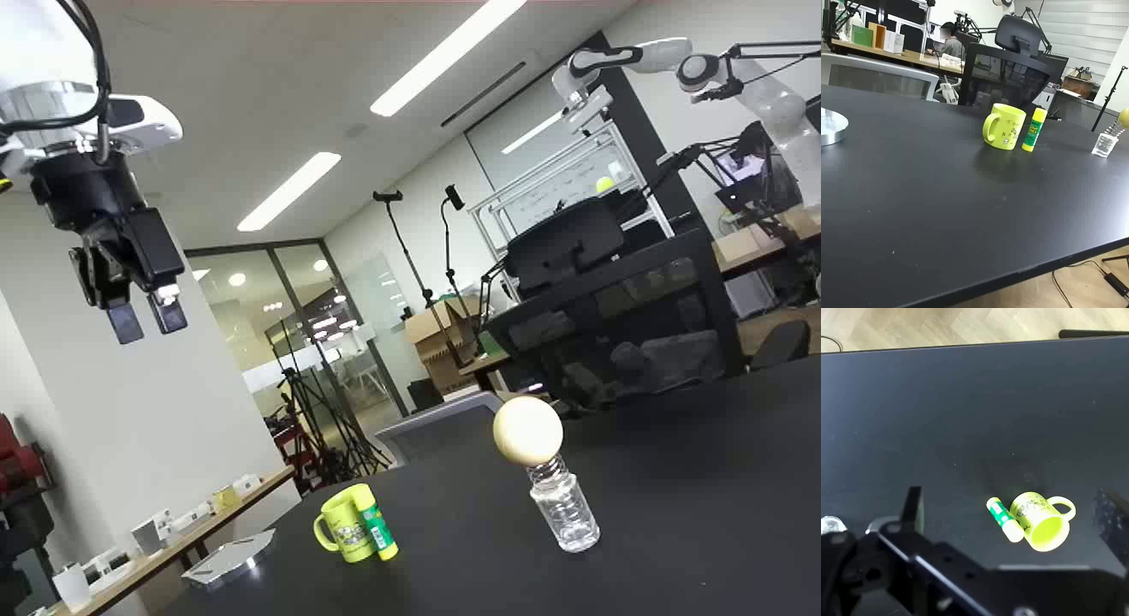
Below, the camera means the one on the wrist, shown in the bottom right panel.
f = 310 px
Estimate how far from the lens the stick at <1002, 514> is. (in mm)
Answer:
621
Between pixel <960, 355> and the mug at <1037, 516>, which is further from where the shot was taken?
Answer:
mug at <1037, 516>
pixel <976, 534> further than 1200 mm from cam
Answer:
no
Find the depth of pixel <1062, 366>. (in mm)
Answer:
593
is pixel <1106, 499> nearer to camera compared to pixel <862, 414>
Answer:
yes
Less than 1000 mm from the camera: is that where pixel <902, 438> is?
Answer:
yes
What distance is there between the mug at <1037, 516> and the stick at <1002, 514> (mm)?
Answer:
65
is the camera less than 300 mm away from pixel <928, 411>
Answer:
no
